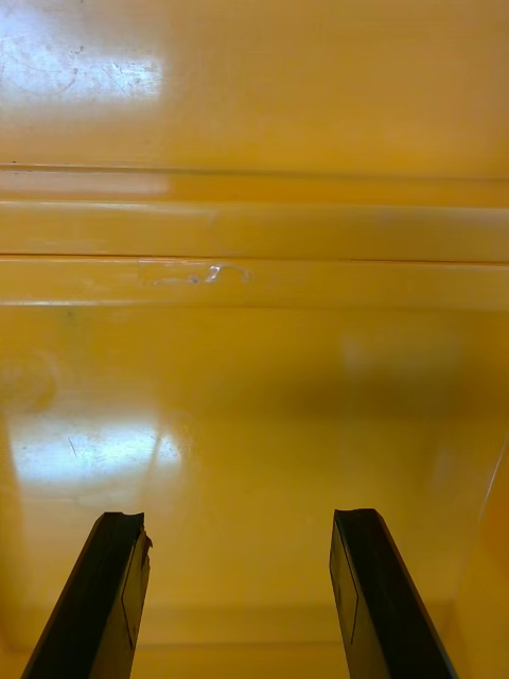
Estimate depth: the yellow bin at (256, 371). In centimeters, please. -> 19.9 centimeters.
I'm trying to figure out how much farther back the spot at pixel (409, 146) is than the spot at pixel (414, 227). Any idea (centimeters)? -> 5.3 centimeters.
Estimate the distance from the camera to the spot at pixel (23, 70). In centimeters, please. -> 15.0 centimeters.
